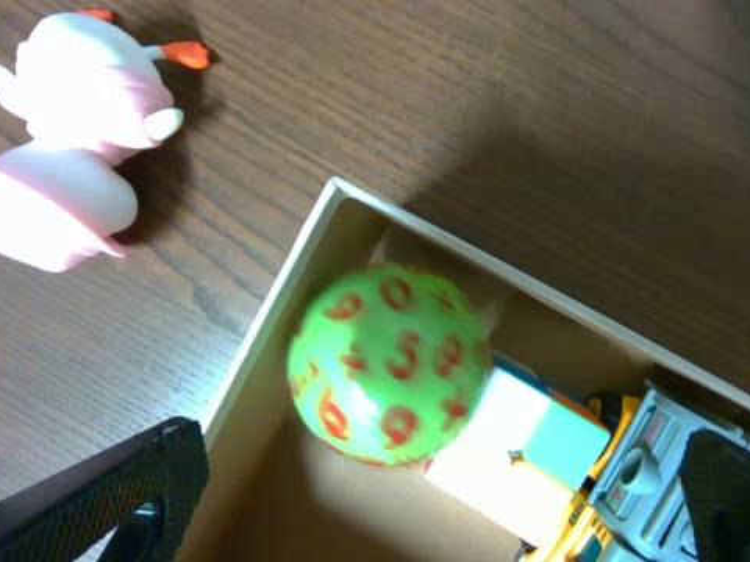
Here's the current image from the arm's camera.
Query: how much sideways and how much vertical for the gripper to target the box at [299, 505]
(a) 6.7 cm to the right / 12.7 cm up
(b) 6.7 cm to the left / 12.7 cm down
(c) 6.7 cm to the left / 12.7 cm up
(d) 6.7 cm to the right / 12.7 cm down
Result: b
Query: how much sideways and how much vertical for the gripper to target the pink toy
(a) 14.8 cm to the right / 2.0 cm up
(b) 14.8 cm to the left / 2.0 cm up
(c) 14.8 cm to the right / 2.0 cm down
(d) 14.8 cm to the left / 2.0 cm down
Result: b
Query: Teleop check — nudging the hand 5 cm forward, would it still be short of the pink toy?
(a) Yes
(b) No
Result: a
